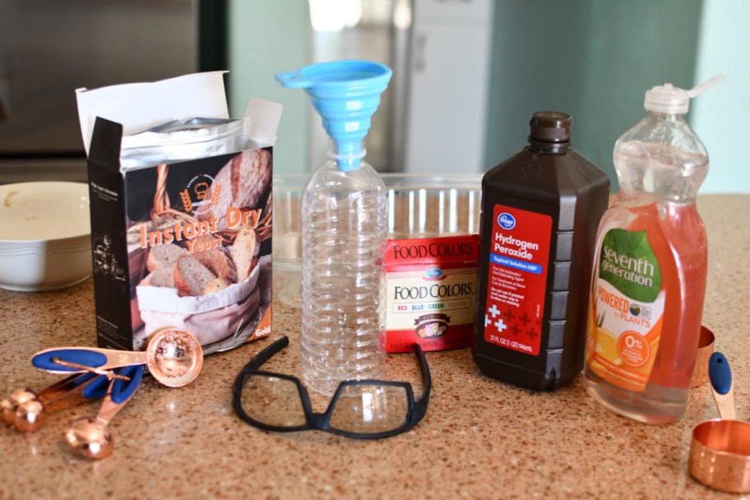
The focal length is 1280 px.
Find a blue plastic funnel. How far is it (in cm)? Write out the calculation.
Location: (343, 100)
Edges: (328, 62), (358, 167)
Size in the image = sqrt((358 - 328)^2 + (167 - 62)^2) = 109 px
Actual size: about 7.6 cm
Depth = focal length * actual size / size in the image = 1280 * 7.6 / 109 = 89.2 cm
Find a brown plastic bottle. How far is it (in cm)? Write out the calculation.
Location: (536, 260)
Edges: (524, 386), (553, 112)
Size in the image = sqrt((553 - 524)^2 + (386 - 112)^2) = 276 px
Actual size: about 20.2 cm
Depth = focal length * actual size / size in the image = 1280 * 20.2 / 276 = 93.7 cm
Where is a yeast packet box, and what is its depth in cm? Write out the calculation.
Location: (178, 212)
Edges: (168, 81), (205, 353)
Size in the image = sqrt((205 - 168)^2 + (353 - 81)^2) = 275 px
Actual size: about 20.5 cm
Depth = focal length * actual size / size in the image = 1280 * 20.5 / 275 = 95.4 cm
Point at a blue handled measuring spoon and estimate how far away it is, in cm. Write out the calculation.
Location: (158, 358)
Edges: (31, 361), (202, 356)
Size in the image = sqrt((202 - 31)^2 + (361 - 356)^2) = 171 px
Actual size: about 12.7 cm
Depth = focal length * actual size / size in the image = 1280 * 12.7 / 171 = 95.1 cm
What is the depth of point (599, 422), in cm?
92.2
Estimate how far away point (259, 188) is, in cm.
98.7
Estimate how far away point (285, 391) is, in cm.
95.0
